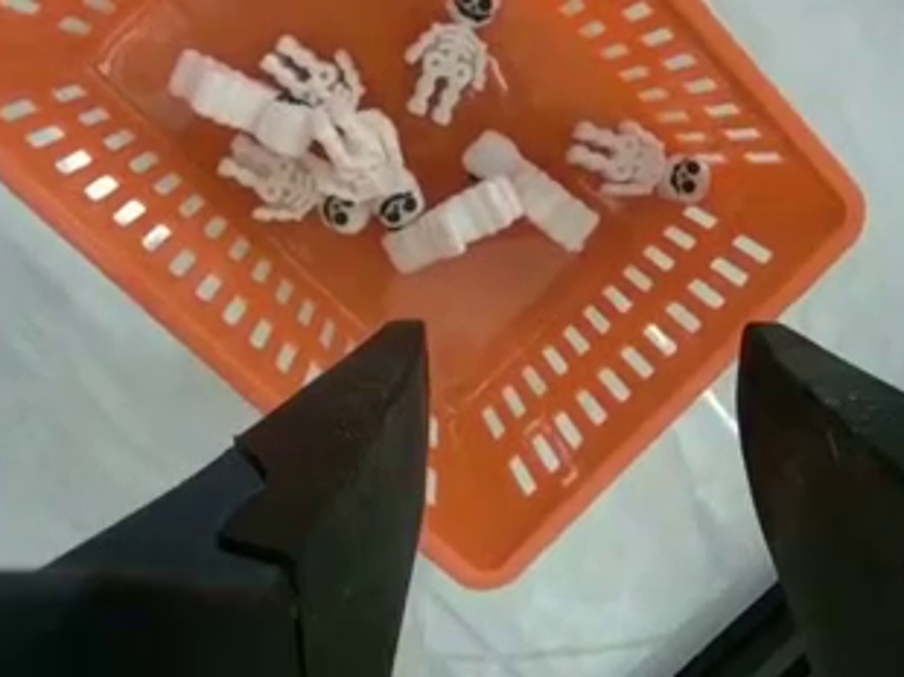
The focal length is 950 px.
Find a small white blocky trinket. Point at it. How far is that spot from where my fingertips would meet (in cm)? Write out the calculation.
Where the fingertips would meet: at (611, 377), depth ~ 10.9 cm
Small white blocky trinket: at (453, 59), depth ~ 21.7 cm
Ahead = object depth - fingertip depth = 21.7 - 10.9 = 10.8 cm
Right of the fingertips ~ -2.6 cm
Down from the fingertips ~ -5.4 cm
Straight-line distance = sqrt(ahead**2 + right**2 + down**2) = sqrt(10.8**2 + (-2.6)**2 + (-5.4)**2) = 12.4 cm
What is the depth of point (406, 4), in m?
0.223
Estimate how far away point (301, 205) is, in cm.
21.7
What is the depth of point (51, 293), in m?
0.224
